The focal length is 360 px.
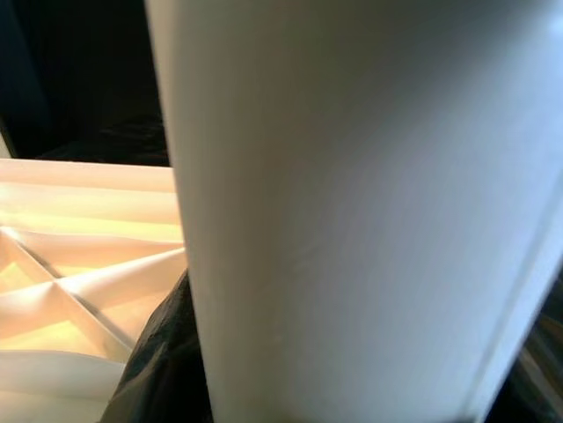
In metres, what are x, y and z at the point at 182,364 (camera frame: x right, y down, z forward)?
(-0.017, 0.026, 0.059)

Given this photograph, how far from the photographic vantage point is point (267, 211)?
0.050 m

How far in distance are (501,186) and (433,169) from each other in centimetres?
1.0

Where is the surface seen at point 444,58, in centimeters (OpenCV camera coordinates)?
(1.9, -1.7, 4.1)

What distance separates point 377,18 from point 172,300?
59mm

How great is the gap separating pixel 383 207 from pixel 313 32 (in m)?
0.023

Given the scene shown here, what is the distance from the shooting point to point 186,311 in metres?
0.066

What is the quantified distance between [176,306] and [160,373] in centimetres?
1.3

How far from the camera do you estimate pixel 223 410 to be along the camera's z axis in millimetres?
63

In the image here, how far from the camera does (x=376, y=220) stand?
4.7 cm

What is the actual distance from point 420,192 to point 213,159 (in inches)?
1.15

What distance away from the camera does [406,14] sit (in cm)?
3.9

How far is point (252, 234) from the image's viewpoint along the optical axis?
2.06 inches

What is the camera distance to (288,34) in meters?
0.042

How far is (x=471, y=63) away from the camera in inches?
1.62

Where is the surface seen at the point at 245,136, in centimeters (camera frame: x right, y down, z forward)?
(-0.5, -0.9, 4.8)

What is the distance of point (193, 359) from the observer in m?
0.061

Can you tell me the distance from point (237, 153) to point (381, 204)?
2.1 cm
